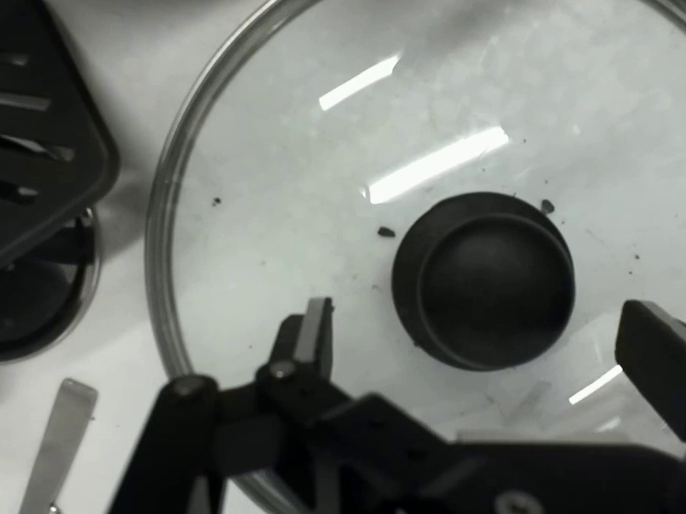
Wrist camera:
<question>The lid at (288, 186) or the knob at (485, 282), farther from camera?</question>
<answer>lid</answer>
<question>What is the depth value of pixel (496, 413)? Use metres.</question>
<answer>0.215</answer>
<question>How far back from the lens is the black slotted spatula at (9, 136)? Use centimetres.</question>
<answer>19.6</answer>
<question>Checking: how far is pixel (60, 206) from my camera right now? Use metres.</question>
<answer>0.184</answer>
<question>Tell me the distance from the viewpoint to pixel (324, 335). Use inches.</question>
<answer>5.3</answer>
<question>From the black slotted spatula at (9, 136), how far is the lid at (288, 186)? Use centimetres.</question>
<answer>10.0</answer>
